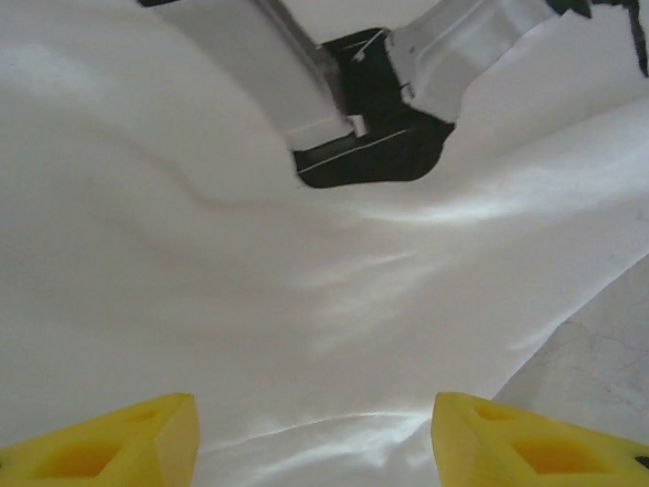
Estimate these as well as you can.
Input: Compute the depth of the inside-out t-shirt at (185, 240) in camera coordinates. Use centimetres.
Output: 14.8 centimetres
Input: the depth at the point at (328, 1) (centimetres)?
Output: 17.0 centimetres
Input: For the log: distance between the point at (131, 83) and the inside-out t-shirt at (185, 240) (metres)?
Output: 0.054 metres
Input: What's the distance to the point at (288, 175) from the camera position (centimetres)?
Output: 16.4 centimetres
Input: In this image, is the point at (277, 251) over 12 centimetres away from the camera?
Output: yes
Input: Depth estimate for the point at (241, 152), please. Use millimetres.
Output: 156 millimetres
